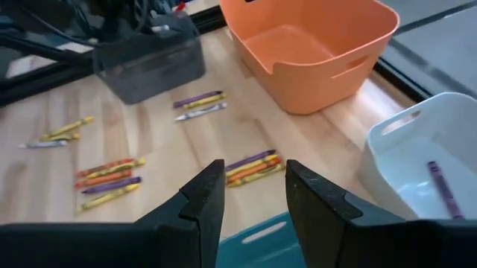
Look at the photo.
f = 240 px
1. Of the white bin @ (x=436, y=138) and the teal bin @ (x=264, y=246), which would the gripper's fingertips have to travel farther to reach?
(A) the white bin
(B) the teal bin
A
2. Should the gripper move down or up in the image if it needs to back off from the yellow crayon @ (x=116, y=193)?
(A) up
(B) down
A
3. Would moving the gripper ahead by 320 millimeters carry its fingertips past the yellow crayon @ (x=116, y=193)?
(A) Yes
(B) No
A
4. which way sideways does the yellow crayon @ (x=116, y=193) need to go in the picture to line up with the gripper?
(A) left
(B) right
B
